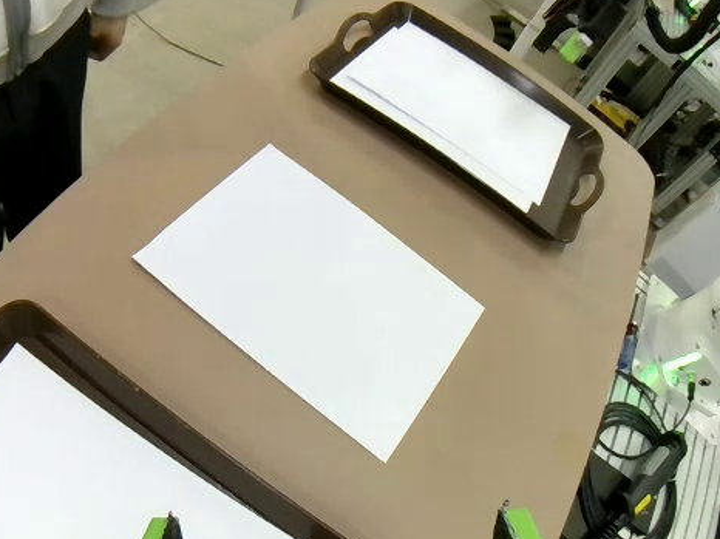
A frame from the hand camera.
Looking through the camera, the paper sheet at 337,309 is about 52.9 cm away.
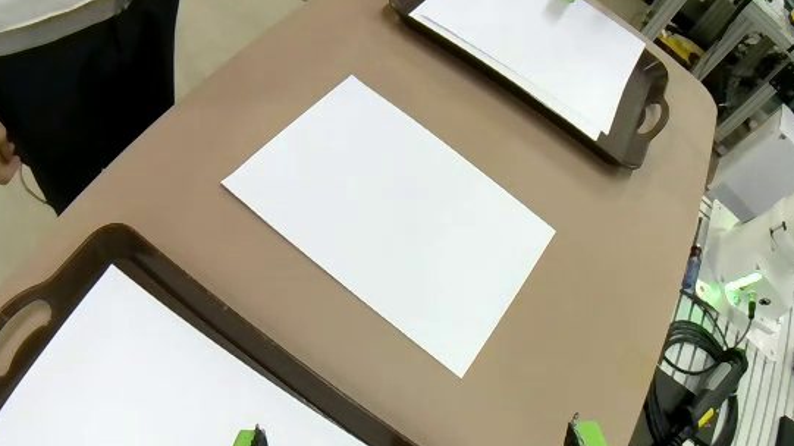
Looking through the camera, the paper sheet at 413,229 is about 52.9 cm away.
